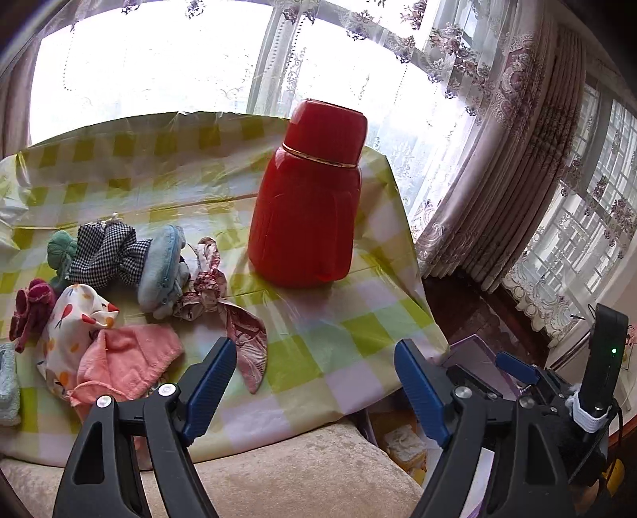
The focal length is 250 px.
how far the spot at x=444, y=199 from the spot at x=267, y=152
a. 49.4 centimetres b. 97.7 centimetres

b. 97.7 centimetres

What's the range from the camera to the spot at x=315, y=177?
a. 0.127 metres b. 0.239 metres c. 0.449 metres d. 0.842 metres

b. 0.239 metres

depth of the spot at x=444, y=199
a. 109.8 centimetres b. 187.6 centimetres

a. 109.8 centimetres

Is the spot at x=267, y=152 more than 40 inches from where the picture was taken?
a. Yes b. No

b. No

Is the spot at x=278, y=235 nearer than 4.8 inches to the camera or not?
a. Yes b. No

b. No

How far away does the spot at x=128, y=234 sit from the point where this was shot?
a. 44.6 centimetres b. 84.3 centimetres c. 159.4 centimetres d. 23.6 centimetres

d. 23.6 centimetres

